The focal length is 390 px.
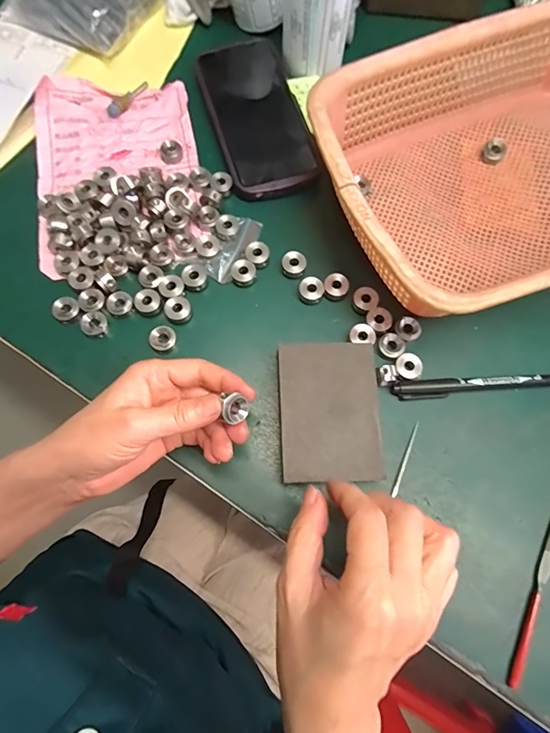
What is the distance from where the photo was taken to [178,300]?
305mm

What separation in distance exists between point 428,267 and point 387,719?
1.981ft

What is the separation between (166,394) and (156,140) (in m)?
0.256

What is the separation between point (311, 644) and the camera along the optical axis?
0.178 metres

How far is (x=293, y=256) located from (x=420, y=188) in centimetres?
13.6

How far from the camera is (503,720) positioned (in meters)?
0.879

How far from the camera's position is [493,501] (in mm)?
275

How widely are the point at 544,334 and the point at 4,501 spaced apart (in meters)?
0.403

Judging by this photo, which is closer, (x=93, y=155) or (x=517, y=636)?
(x=517, y=636)

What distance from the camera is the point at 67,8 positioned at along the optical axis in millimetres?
375

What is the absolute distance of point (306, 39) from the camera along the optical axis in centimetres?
34.4

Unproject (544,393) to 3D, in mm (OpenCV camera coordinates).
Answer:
(206, 21, 299)

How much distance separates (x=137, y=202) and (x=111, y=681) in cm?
32.3

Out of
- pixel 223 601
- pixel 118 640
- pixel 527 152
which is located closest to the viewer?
pixel 118 640

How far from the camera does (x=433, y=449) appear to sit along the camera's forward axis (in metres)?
0.286

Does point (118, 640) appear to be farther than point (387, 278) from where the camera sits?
No

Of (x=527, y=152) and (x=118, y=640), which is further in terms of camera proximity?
(x=527, y=152)

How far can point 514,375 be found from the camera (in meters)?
0.296

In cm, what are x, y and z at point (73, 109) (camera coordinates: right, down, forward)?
(-18.8, -24.0, 36.5)

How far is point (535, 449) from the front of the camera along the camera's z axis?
28.7 cm

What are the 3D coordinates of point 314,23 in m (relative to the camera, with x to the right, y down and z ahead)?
(0.033, -0.291, 0.332)

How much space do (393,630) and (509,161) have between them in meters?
0.385

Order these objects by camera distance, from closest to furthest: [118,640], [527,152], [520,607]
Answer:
[118,640], [520,607], [527,152]
